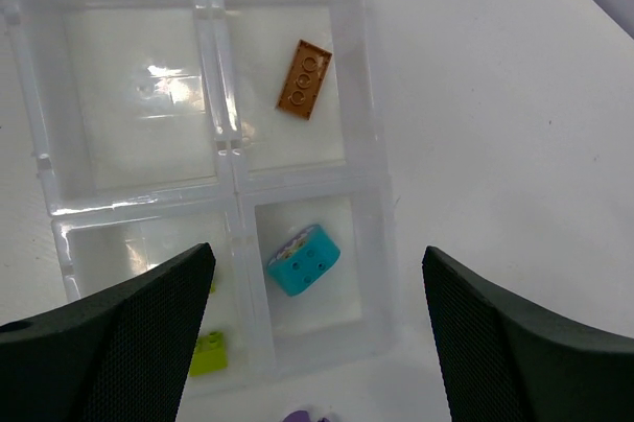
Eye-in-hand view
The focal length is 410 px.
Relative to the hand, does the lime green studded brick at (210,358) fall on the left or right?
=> left
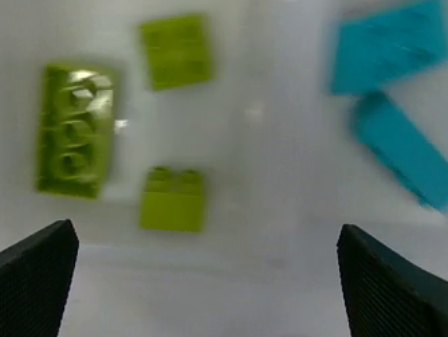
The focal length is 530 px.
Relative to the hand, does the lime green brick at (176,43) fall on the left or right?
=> left
